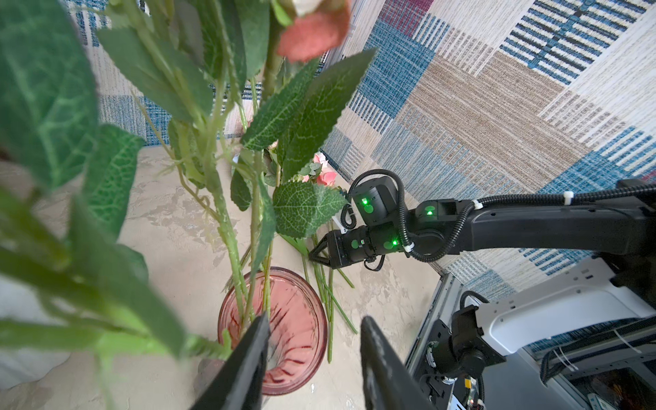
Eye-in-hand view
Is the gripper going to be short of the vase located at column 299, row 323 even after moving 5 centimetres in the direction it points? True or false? true
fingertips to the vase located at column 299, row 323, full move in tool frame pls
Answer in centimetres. left: 1.4 / down: 12.7 / forward: 9.6
